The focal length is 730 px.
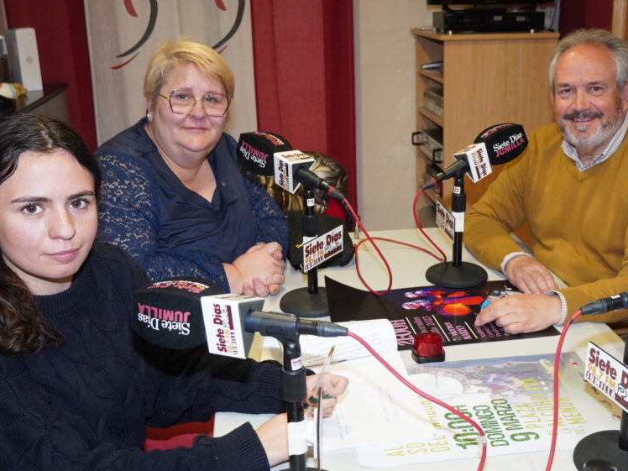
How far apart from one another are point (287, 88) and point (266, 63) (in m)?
0.18

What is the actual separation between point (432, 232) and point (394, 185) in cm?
219

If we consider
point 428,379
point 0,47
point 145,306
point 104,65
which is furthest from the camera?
point 104,65

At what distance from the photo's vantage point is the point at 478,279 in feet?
6.05

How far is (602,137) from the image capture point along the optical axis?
6.41 feet

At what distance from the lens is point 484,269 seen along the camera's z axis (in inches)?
76.1

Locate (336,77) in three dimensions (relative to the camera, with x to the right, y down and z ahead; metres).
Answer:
(0.13, -0.91, 4.23)

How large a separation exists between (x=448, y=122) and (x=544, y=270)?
76.2 inches

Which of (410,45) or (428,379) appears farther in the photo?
(410,45)

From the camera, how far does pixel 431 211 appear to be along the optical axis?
4.48 meters

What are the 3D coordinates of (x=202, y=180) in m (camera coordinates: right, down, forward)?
(-0.33, -0.16, 2.21)

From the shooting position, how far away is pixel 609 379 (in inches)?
41.9

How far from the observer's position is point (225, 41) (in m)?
4.03

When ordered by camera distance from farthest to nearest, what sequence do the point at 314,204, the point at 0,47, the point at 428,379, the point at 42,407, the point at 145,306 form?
the point at 0,47
the point at 314,204
the point at 428,379
the point at 42,407
the point at 145,306

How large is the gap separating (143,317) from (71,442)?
11.2 inches

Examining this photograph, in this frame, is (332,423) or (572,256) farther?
(572,256)

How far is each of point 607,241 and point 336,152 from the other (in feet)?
8.38

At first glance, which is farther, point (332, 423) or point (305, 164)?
point (305, 164)

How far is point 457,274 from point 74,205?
3.23 feet

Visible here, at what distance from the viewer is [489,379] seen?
4.48 ft

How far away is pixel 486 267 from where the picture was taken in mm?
1987

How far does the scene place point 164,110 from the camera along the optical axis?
80.2 inches

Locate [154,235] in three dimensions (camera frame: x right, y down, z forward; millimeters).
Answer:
(-425, 1, 2016)
